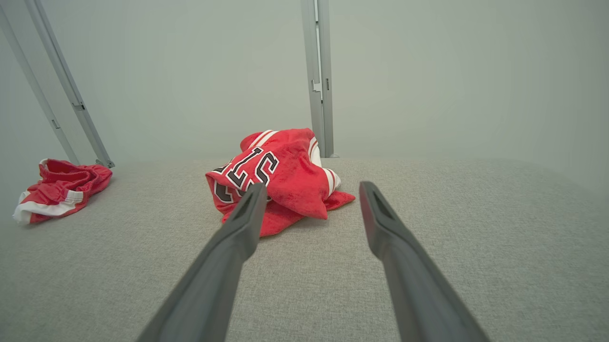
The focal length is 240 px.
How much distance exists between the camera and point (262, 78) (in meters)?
0.78

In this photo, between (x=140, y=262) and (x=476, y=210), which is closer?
(x=140, y=262)

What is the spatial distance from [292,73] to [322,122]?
0.613ft

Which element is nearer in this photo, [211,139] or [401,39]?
[401,39]

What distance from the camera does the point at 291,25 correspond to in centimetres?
69.2

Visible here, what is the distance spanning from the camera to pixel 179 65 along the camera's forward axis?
81.3 cm

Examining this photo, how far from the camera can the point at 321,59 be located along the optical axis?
726 millimetres

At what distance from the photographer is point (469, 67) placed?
2.132 ft

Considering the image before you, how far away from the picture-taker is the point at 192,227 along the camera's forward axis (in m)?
0.33

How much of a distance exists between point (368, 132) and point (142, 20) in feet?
2.80

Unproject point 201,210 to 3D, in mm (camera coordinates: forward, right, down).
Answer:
(368, -162, 63)

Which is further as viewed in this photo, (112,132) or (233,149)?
(112,132)

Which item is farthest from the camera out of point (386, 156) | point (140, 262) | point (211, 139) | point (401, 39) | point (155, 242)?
point (211, 139)

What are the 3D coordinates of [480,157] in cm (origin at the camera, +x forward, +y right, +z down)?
(75.1, 56.8, -4.2)

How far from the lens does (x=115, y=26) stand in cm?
79.5

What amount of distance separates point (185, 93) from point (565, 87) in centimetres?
118.7

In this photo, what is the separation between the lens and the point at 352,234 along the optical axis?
0.29 metres

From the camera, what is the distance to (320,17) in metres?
0.68

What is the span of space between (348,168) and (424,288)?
0.41m

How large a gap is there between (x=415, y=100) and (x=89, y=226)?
83.2cm

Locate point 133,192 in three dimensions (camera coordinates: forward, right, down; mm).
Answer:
(450, -332, 43)

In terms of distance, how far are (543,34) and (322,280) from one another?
2.736ft

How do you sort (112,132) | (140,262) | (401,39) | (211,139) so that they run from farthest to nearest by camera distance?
(112,132), (211,139), (401,39), (140,262)
